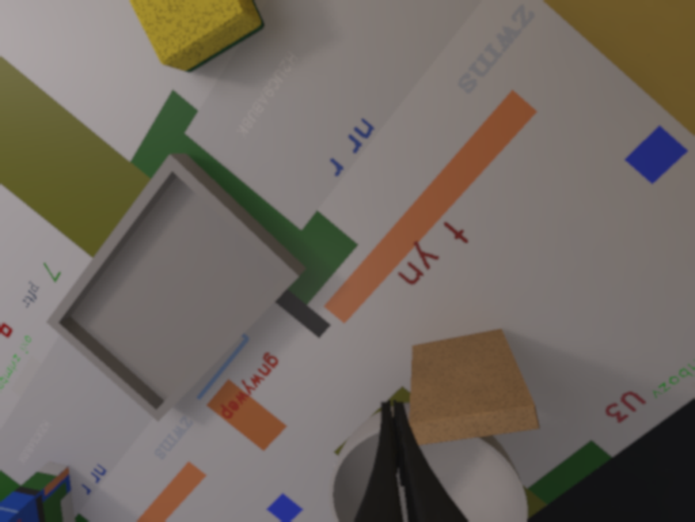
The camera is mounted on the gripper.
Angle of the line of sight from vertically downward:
18°
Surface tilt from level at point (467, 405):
90°
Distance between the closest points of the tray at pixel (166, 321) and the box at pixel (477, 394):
3.7 in
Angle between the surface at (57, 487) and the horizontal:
90°
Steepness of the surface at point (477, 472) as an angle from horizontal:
45°
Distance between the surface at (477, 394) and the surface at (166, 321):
9.1 in
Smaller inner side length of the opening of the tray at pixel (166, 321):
4.0 in
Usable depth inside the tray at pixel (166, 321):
0.5 in
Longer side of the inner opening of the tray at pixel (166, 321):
6.2 in
